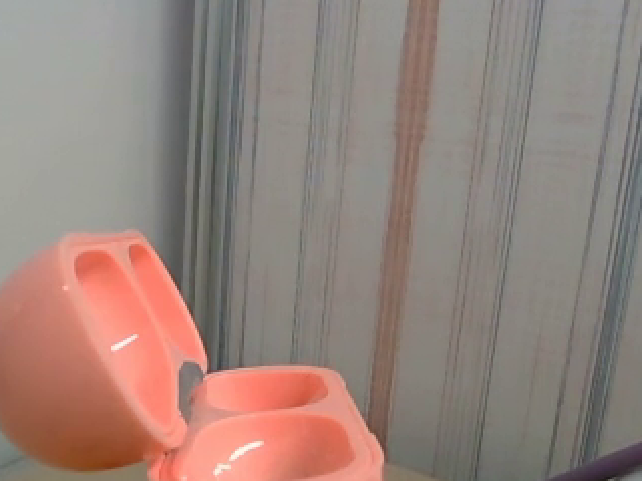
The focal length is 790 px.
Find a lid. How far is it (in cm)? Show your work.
Pixel: (89, 351)
Endpoints: (36, 257), (138, 460)
Span in pixels = √((138 − 36)² + (460 − 257)²) = 227 px
True span ≈ 2.0 cm
Distance from the camera = focal length × true span ÷ span in pixels = 790 × 2.0 ÷ 227 = 7.0 cm
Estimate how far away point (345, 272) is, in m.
0.900
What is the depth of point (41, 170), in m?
0.832
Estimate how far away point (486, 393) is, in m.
0.829
